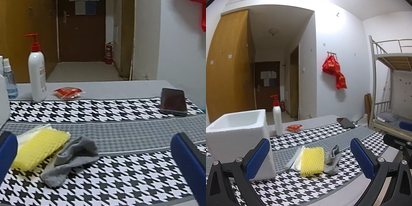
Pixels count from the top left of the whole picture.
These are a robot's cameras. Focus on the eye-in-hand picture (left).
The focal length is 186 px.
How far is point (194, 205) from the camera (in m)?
0.19
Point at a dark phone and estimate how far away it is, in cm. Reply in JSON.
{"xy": [173, 102], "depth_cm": 49.9}
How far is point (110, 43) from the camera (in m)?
3.97
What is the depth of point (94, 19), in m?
3.86
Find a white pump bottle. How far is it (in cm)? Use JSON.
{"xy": [37, 75], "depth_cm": 51.0}
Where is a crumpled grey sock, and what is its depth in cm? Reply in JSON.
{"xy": [71, 159], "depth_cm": 28.8}
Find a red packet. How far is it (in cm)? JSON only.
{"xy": [68, 92], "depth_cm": 54.4}
